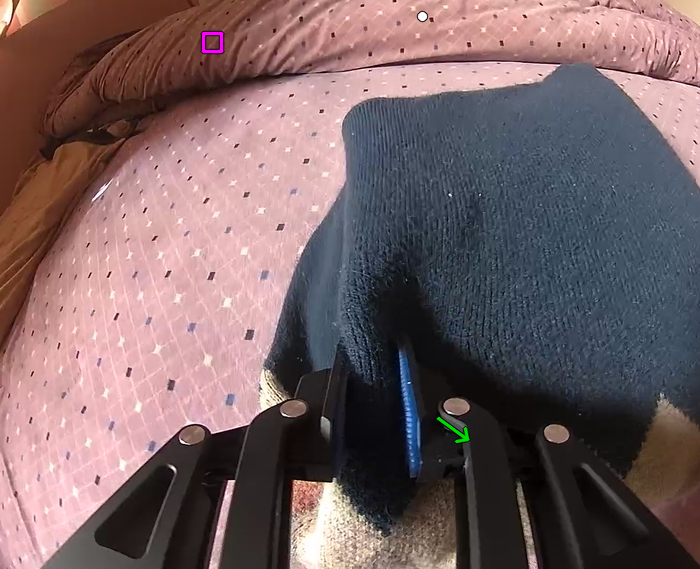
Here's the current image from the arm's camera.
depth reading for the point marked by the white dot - 0.370 m
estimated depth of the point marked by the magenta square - 0.431 m
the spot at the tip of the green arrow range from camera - 0.065 m
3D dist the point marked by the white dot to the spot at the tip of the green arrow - 0.543 m
